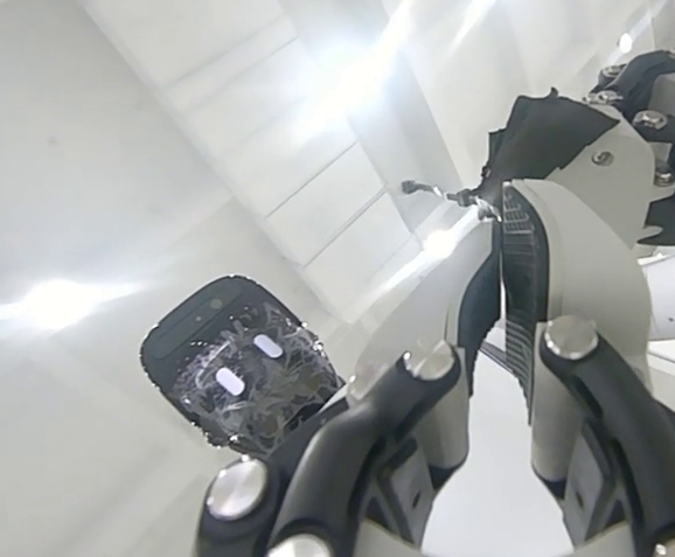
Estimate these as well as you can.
| the spot at (305, 390) observed depth (metres) | 0.6 |
| the spot at (140, 8) observed depth (metres) | 3.2 |
| the spot at (345, 192) observed depth (metres) | 4.3 |
| the spot at (236, 28) observed depth (metres) | 3.4 |
| the spot at (89, 322) observed depth (metres) | 3.7 |
| the spot at (83, 241) observed depth (metres) | 3.7 |
| Euclidean distance the spot at (597, 133) to the spot at (89, 322) (metres) | 3.9 |
| Distance (the spot at (345, 192), the spot at (236, 28)) (metres) | 1.4 |
